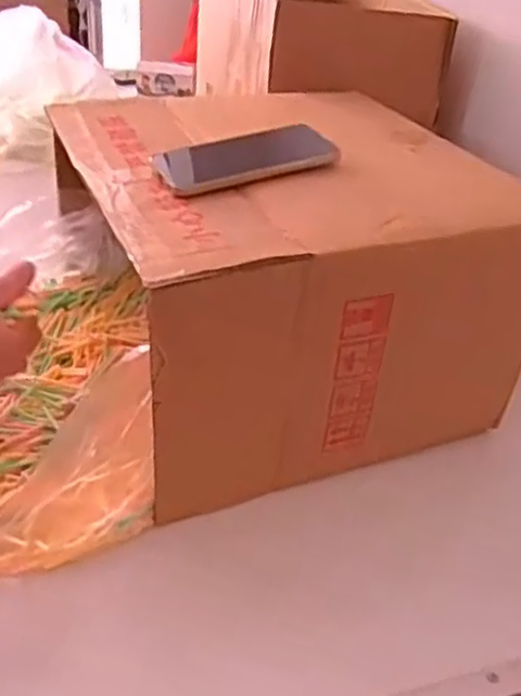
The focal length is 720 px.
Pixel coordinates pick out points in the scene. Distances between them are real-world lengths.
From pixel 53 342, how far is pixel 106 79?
0.91m

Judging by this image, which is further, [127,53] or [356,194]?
[127,53]

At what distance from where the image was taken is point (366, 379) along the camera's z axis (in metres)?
0.64

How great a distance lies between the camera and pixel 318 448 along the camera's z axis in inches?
26.20

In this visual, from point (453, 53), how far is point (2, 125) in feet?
2.51

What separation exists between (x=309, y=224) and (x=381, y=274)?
0.07 metres

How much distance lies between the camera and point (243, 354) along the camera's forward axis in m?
0.57

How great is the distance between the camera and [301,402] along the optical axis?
0.62m

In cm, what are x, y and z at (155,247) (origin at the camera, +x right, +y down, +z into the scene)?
(-7.7, -7.4, 53.0)

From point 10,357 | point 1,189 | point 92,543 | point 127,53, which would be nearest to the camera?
point 10,357

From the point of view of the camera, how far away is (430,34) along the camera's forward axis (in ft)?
2.92

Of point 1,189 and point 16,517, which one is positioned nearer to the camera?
point 16,517

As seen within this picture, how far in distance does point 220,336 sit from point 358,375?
14.7 cm

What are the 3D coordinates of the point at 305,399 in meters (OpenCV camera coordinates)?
(0.039, 0.045, 0.624)

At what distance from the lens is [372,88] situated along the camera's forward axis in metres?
0.92

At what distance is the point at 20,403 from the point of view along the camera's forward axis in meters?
0.70

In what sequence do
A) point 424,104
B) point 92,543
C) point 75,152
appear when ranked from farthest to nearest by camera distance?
point 424,104 → point 75,152 → point 92,543

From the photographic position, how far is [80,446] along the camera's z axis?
55.9 cm

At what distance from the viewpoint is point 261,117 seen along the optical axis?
762 millimetres

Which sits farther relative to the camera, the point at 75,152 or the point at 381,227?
the point at 75,152

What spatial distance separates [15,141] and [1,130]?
28 millimetres

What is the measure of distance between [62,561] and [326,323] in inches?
11.51

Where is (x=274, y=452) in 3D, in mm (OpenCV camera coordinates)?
(12, 95, 646)
